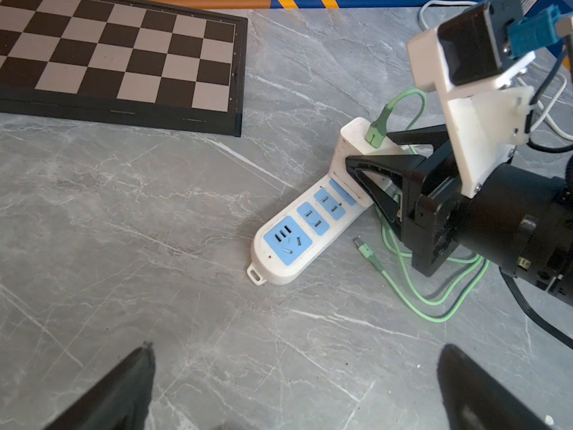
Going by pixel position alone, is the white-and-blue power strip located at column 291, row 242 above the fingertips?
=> yes
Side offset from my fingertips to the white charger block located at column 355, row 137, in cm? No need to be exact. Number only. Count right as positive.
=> 5
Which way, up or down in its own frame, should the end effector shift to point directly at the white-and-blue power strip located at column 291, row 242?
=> down
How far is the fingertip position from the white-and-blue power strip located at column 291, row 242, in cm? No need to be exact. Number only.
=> 17
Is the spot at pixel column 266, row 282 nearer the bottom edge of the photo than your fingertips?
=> no
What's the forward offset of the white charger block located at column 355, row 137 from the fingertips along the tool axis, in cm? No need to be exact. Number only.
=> 18
